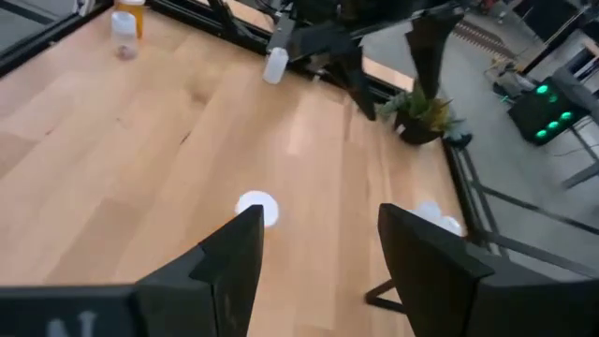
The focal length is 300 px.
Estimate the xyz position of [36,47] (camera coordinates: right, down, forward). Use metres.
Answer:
(-0.378, -0.171, 0.431)

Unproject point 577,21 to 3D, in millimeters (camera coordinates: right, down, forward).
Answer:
(3215, -1667, 3449)

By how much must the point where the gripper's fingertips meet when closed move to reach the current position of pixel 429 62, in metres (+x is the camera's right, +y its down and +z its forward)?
(0.119, -0.122, 0.189)

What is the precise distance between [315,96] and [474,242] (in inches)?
15.26

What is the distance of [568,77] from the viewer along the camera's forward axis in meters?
3.055

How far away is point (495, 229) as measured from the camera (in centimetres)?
200.4

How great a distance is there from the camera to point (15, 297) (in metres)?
0.033

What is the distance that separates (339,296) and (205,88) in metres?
0.381

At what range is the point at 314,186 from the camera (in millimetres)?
457

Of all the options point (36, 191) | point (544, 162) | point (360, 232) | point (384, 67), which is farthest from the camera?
point (544, 162)

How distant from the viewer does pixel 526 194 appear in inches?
95.46

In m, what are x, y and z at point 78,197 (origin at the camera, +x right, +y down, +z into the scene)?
(-0.238, 0.033, 0.323)

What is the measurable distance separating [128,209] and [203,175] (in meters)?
0.097

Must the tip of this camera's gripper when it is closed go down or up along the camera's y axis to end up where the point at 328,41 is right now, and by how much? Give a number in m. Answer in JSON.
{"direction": "up", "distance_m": 0.121}

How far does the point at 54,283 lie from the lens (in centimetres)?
27.0

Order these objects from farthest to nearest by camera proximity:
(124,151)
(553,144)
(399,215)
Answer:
(553,144) > (124,151) > (399,215)

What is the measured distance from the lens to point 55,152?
346 millimetres

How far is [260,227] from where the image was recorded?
0.091 metres

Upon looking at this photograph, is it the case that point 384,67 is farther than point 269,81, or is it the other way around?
point 384,67

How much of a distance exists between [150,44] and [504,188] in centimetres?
265.4

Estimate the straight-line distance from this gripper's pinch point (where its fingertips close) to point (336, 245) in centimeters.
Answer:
31.2

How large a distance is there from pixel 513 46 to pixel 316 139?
17.181 ft

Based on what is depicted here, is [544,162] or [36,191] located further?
[544,162]

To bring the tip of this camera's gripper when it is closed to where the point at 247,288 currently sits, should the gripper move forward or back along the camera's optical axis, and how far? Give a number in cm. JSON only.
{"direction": "back", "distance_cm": 2.8}

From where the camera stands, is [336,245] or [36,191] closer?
[36,191]

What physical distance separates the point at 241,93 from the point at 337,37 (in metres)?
0.313

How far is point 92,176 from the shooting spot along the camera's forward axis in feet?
1.126
